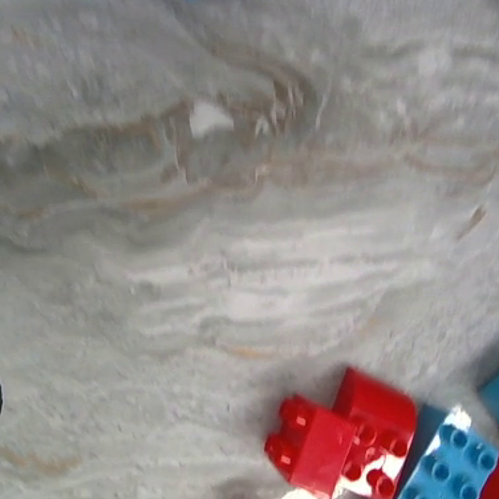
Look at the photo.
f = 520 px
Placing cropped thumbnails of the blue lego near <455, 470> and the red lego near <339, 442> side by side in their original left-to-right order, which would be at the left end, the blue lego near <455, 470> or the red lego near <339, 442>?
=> the red lego
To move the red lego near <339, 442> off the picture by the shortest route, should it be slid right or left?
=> right
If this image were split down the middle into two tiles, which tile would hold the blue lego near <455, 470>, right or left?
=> right
